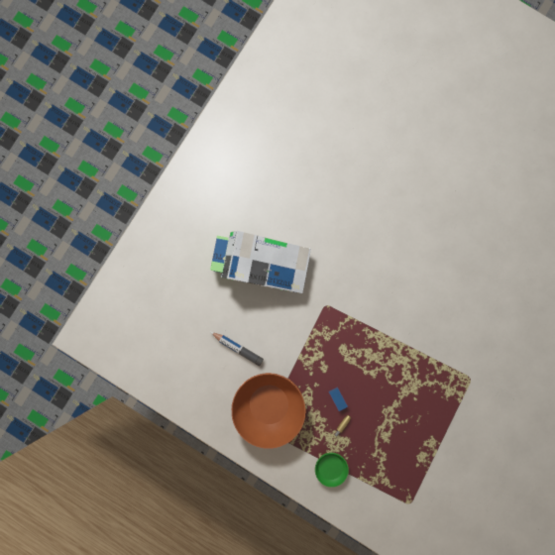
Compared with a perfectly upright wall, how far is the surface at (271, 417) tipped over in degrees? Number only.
90
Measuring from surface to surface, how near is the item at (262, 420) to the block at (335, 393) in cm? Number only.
5.3
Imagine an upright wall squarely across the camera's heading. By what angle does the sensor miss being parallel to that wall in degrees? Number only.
87
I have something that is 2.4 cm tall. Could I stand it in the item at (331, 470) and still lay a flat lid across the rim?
no
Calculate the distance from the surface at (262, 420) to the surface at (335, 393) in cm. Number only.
14.0
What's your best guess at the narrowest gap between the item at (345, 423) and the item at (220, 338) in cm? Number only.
17.8
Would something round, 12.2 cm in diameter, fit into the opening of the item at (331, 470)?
no
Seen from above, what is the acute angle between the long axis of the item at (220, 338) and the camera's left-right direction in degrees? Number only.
31
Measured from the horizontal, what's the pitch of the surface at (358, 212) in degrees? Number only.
0
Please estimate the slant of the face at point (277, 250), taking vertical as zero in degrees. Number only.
66
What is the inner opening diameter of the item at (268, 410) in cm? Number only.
12.3
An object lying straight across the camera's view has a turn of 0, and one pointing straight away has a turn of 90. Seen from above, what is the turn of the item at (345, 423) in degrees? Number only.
54
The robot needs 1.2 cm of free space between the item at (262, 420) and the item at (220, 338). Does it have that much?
yes
